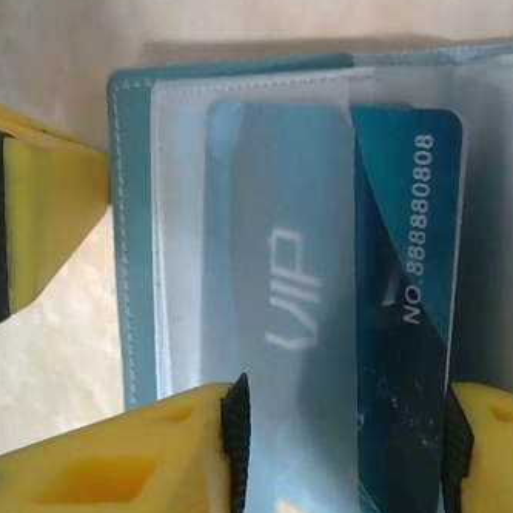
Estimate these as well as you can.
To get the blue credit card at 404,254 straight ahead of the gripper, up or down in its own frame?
Up.

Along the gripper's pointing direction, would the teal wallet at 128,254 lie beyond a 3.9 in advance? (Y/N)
N.

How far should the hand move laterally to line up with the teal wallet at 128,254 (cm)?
4.5 cm to the left.

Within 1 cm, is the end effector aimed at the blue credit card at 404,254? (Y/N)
N.

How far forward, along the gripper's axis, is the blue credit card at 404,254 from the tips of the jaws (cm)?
Approx. 0.6 cm.

